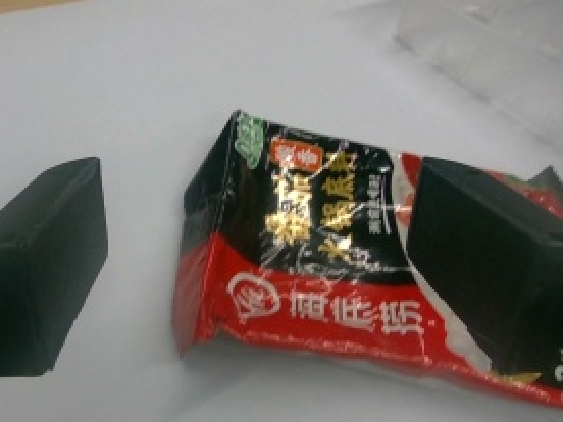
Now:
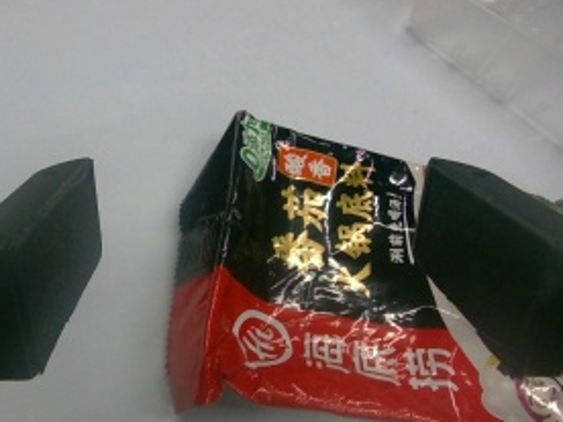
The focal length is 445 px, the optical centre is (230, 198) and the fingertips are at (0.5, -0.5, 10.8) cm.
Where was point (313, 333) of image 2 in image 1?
[298, 292]
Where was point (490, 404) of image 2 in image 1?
[453, 344]
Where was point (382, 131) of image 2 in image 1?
[369, 126]
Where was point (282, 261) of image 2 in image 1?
[272, 235]
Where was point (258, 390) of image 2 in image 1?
[247, 333]
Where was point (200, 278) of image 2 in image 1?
[200, 246]
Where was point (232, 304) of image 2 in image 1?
[226, 267]
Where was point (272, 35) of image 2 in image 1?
[268, 47]
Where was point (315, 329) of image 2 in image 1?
[300, 288]
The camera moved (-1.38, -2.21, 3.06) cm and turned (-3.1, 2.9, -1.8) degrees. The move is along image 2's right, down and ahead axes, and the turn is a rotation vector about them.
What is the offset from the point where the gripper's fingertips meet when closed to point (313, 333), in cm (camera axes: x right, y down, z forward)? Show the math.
Match in image 1: (298, 292)
Lens distortion: small
Corrected for the turn = (298, 292) rotated by (3.1, -2.9, 1.8) degrees = (272, 268)
Shift in y = 268 - 333 = -65 px
Pixels from centre = 268 - 198 = 70 px
Depth = (focal length · move down - pixels from centre · move ahead) / shift = (445 · (-2.21) - 70 · 3.06) / (-65) = (-983.45 - 214.2) / (-65) = -1197.65 / (-65) = 18.4 cm
Right of the camera = (x - centre x) · depth / focal length = (313 - 230) · 18.4 / 445 = 3.4 cm
Down from the camera = (y - centre y) · depth / focal length = (333 - 198) · 18.4 / 445 = 5.6 cm
From the fingertips = (right, down, depth) - fingertips = (3.4, 5.6, 18.4) - (0.5, -0.5, 10.8) = (2.9, 6.1, 7.6) cm
Between the fingers? no
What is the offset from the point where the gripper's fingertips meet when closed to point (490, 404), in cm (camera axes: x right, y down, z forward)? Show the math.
Match in image 1: (453, 344)
Lens distortion: small
Corrected for the turn = (453, 344) rotated by (3.1, -2.9, 1.8) degrees = (418, 321)
Shift in y = 321 - 404 = -83 px
Pixels from centre = 321 - 198 = 123 px
Depth = (focal length · move down - pixels from centre · move ahead) / shift = (445 · (-2.21) - 123 · 3.06) / (-83) = (-983.45 - 376.38) / (-83) = -1359.83 / (-83) = 16.4 cm
Right of the camera ≈ 9.7 cm
Down from the camera ≈ 7.7 cm
From the fingertips = (right, down, depth) - fingertips = (9.7, 7.7, 16.4) - (0.5, -0.5, 10.8) = (9.2, 8.2, 5.6) cm
Between the fingers? no
